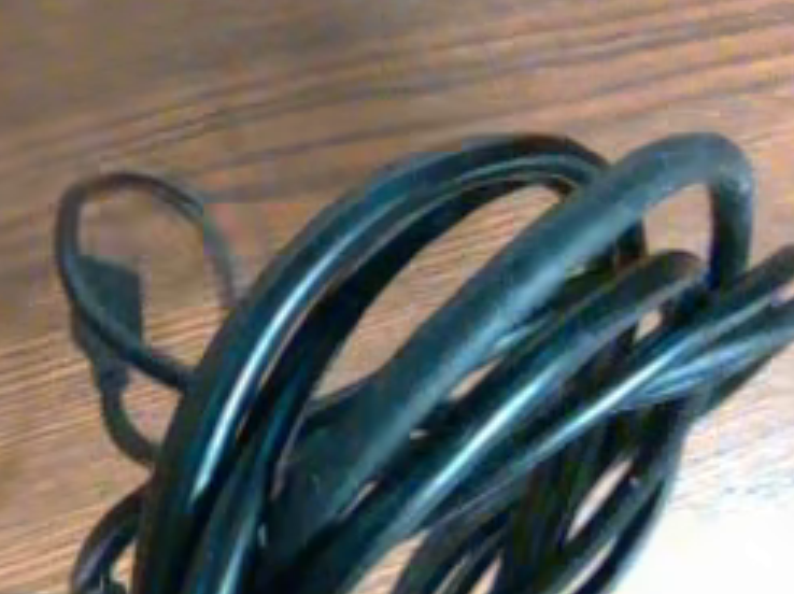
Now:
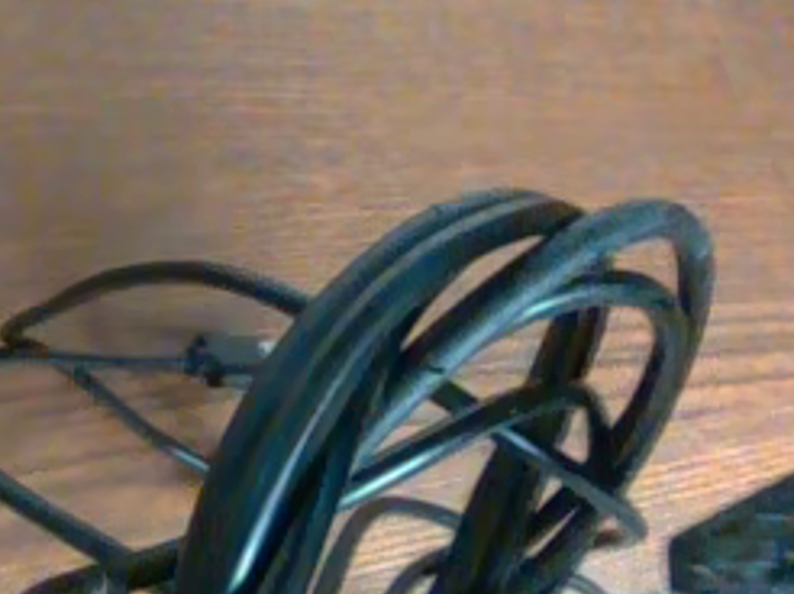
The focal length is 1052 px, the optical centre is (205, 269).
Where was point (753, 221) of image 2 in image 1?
out of view
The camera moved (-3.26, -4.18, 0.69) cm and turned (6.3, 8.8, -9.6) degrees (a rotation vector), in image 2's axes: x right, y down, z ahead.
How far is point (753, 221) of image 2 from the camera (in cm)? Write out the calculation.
Match in image 1: out of view, so can't triangulate
Depth ≈ 37.9 cm
